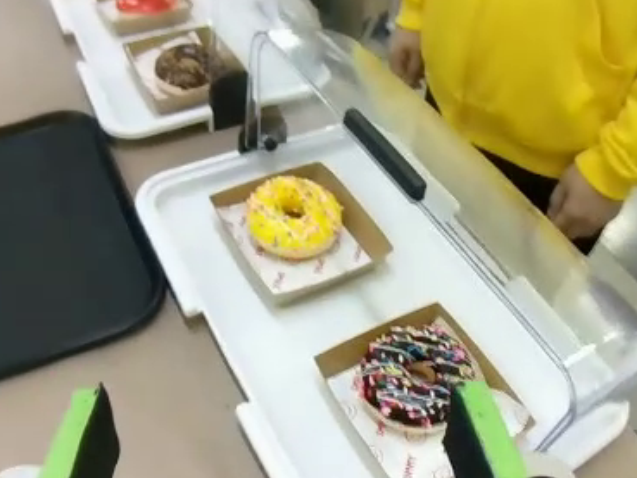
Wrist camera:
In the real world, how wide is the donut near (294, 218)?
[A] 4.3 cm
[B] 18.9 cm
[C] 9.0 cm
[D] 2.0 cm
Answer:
[C]
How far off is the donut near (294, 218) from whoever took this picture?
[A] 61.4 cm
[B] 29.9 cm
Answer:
[A]
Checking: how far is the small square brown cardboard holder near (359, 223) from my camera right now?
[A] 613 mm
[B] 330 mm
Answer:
[A]
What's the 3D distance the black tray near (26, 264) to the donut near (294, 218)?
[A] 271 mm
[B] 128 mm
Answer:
[A]
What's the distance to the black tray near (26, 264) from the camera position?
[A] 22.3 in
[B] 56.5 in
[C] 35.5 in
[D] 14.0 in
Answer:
[A]
